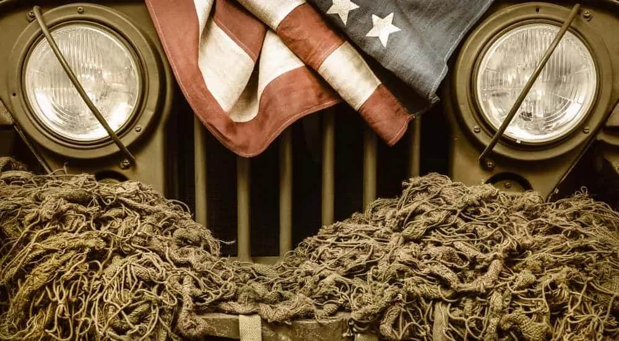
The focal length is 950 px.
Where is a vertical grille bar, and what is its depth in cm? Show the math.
Location: (285, 191)
Endpoints: (285, 252), (286, 129)
Size in the image = √((286 - 285)² + (252 - 129)²) = 123 px
Physical size ≈ 18.3 cm
Depth = focal length · physical size / size in the image = 950 · 18.3 / 123 = 141.3 cm
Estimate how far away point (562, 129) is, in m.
1.337
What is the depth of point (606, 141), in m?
1.359
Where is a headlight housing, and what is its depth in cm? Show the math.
Location: (101, 77)
Endpoints: (8, 75), (168, 86)
Size in the image = √((168 - 8)² + (86 - 75)²) = 160 px
Physical size ≈ 22.9 cm
Depth = focal length · physical size / size in the image = 950 · 22.9 / 160 = 136.0 cm
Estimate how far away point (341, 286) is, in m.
1.236
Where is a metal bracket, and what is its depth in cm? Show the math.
Location: (79, 85)
Endpoints: (32, 8), (131, 163)
Size in the image = √((131 - 32)² + (163 - 8)²) = 184 px
Physical size ≈ 25.6 cm
Depth = focal length · physical size / size in the image = 950 · 25.6 / 184 = 132.2 cm
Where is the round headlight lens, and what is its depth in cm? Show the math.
Location: (548, 89)
Endpoints: (476, 80), (597, 85)
Size in the image = √((597 - 476)² + (85 - 80)²) = 121 px
Physical size ≈ 16.9 cm
Depth = focal length · physical size / size in the image = 950 · 16.9 / 121 = 132.7 cm
